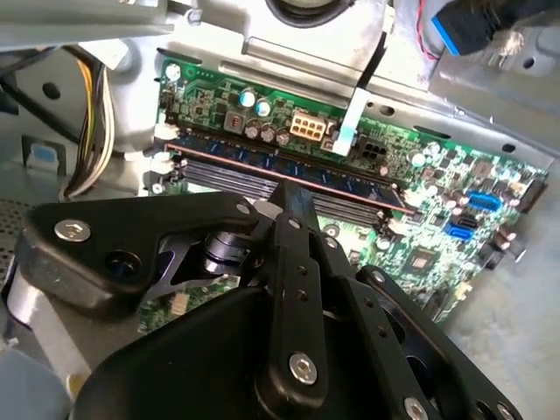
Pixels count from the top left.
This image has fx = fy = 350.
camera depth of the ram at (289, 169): 0.188 m
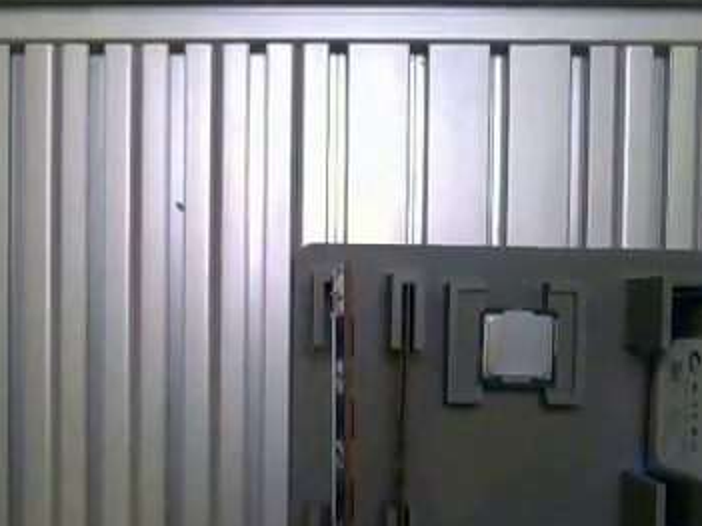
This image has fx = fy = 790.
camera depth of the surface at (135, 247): 0.385 m
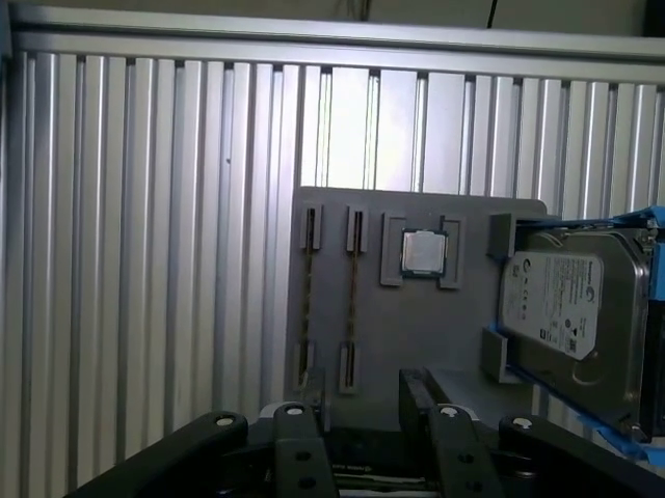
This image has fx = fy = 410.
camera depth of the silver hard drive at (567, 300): 0.241 m
